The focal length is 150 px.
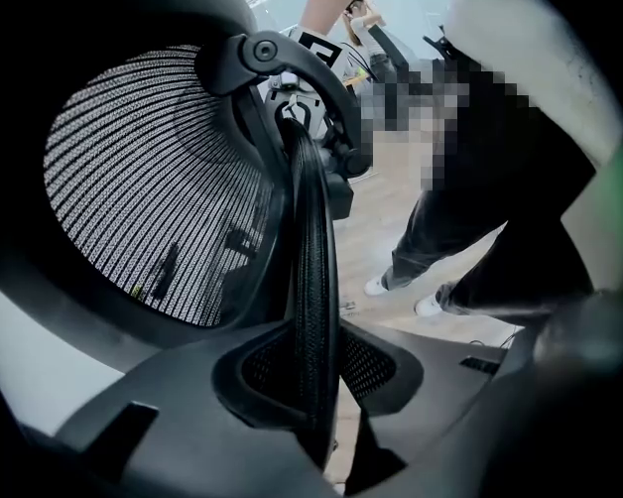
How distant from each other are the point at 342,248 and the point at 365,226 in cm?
28.4

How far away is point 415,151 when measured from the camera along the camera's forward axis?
1.349 metres

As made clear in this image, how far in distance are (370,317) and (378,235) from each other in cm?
65.9

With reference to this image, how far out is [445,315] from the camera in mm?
725

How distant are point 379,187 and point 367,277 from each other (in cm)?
92.3

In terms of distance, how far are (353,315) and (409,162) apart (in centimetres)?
167.4

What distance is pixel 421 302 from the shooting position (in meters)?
0.840

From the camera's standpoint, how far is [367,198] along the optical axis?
4.551ft

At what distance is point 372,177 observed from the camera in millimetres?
1475

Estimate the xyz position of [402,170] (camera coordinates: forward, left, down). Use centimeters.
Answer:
(133.3, -96.6, -84.4)

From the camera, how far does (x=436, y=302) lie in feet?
2.459

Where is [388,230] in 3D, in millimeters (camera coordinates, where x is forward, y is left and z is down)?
(1159, -642, -153)

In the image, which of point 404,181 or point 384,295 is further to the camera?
point 404,181

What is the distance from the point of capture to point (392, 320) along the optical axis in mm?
885

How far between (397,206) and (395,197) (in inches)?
4.30

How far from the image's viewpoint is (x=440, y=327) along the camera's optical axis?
0.712 metres

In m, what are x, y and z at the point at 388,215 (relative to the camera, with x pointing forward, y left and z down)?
(1.210, -0.676, -0.293)

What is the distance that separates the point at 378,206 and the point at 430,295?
34.12 inches

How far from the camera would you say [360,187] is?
148.3cm
